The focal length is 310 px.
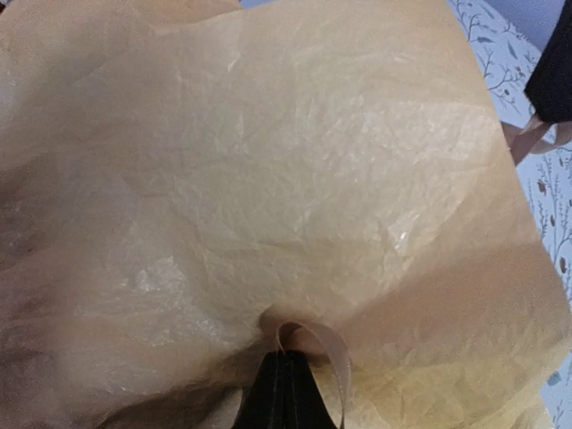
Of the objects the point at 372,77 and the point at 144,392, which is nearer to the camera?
the point at 144,392

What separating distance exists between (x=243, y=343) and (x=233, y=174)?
2.26 inches

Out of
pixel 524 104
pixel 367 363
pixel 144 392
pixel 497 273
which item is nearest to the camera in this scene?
pixel 144 392

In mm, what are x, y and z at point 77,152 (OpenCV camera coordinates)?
(-72, -20, 89)

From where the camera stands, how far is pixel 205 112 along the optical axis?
0.365 ft

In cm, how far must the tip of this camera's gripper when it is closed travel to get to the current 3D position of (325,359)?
1.4

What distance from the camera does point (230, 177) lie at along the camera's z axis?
106 mm

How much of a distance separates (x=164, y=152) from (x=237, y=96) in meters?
0.04

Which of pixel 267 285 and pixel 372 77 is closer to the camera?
pixel 267 285

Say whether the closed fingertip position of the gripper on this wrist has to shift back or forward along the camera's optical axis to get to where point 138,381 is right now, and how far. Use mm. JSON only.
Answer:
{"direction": "back", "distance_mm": 23}

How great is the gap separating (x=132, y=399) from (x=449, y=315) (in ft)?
0.39

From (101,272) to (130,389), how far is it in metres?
0.04

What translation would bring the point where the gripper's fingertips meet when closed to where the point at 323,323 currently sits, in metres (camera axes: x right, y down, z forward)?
(0.013, -0.014, 0.004)

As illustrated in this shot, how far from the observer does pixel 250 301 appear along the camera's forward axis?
0.09 m

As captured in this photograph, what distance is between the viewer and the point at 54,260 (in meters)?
0.07

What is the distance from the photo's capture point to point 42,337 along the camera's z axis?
0.06m

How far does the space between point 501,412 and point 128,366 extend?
0.553 feet

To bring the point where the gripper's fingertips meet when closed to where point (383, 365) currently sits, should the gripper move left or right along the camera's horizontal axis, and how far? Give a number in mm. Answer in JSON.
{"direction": "right", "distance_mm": 36}

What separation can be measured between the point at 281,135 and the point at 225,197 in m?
0.03

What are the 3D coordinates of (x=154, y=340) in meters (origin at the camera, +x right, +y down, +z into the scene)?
(-0.038, 0.038, 0.078)

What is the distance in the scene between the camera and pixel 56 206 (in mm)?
81

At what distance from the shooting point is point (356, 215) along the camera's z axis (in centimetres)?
11.3

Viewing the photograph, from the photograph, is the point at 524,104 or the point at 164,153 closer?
the point at 164,153

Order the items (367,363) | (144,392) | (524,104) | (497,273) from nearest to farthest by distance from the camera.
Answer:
(144,392) < (367,363) < (497,273) < (524,104)

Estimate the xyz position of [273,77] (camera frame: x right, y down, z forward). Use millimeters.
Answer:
(-5, -58, 125)

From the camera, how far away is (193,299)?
87 millimetres

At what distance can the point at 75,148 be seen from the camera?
0.293 ft
